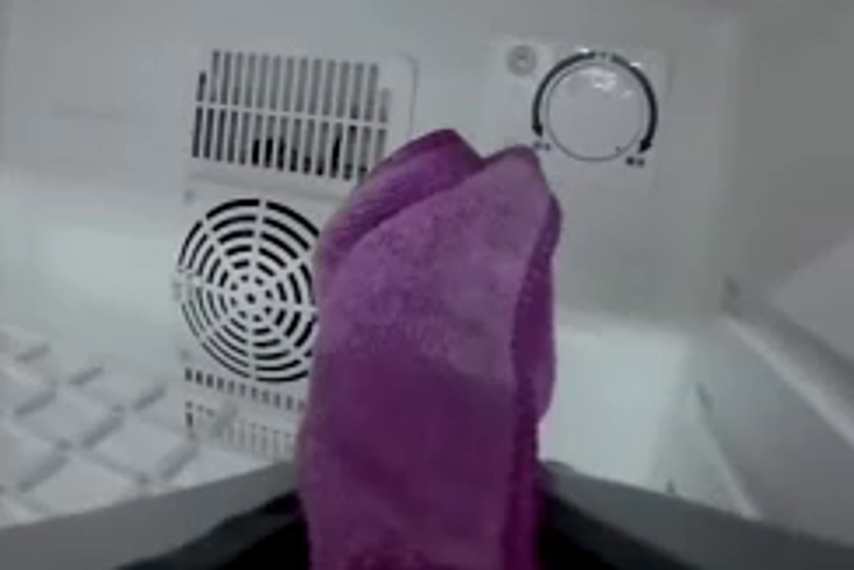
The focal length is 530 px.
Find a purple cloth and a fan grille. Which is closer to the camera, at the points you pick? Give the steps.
Purple cloth: pixel (432, 354), depth: about 9.1 cm
Fan grille: pixel (246, 260), depth: about 19.9 cm
Comparison: 9.1 < 19.9
Answer: purple cloth
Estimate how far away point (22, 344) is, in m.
0.207
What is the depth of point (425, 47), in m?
0.186
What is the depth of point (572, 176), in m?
0.183
